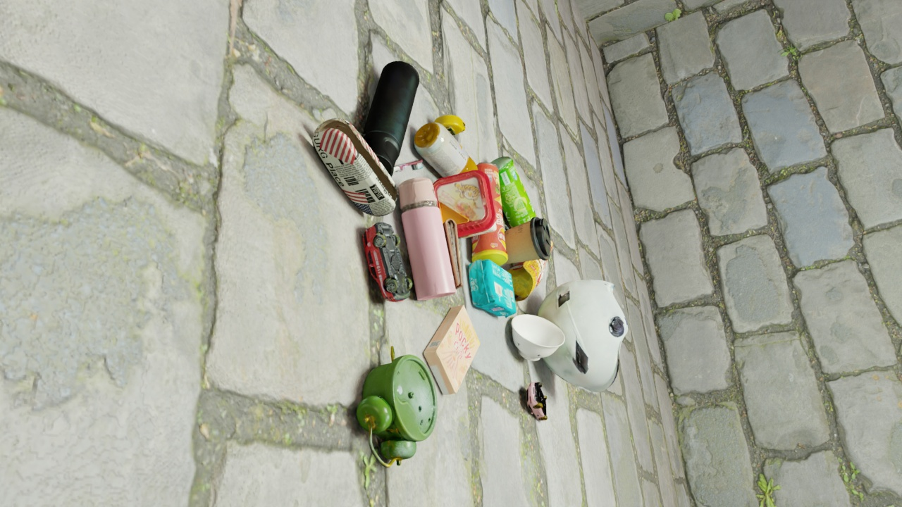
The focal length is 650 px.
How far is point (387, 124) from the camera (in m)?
1.008
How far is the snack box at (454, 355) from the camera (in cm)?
110.0
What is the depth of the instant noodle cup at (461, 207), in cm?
121.0
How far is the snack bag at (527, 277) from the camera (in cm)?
147.0
